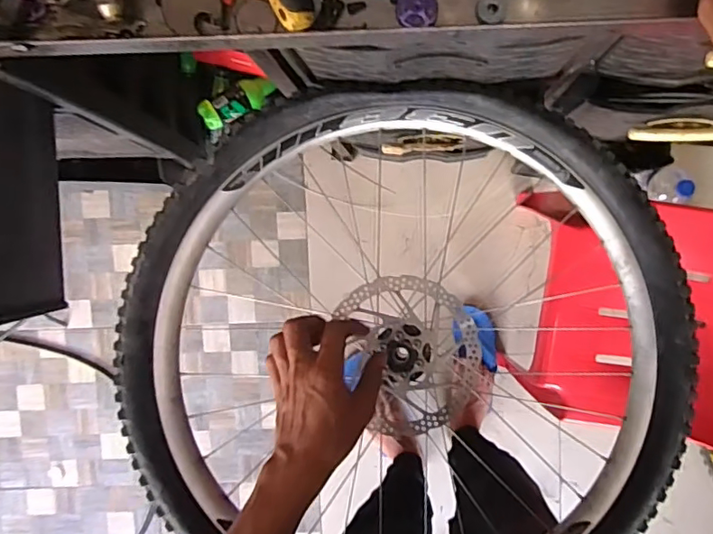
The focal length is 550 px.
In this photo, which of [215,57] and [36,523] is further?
[36,523]

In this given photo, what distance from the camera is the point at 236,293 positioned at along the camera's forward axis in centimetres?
136.1

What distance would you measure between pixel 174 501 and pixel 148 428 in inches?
3.56

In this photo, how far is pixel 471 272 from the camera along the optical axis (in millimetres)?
1330

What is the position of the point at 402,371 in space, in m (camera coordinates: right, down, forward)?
(0.054, 0.118, 0.617)

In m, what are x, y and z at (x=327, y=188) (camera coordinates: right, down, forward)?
(-0.064, -0.183, 1.317)

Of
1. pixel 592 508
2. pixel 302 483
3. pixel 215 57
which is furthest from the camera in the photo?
pixel 215 57

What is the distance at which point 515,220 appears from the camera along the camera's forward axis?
1.284m

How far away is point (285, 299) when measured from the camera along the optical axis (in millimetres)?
1364

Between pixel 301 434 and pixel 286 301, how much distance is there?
89.6 centimetres

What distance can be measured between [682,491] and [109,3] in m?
1.451

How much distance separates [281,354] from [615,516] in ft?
1.380

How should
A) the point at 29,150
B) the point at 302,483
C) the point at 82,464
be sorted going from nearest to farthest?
the point at 302,483, the point at 29,150, the point at 82,464

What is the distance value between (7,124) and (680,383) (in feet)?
2.710

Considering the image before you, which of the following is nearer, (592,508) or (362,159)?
(592,508)

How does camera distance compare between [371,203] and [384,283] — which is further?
[371,203]

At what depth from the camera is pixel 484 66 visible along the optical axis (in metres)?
0.585

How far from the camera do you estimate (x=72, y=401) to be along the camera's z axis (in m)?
1.431

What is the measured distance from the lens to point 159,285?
690 mm

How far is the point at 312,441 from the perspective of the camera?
0.477 meters

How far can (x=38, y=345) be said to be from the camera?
4.565 ft

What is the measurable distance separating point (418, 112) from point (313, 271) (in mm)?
721

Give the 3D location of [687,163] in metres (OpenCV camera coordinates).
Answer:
(0.641, -0.200, 1.009)
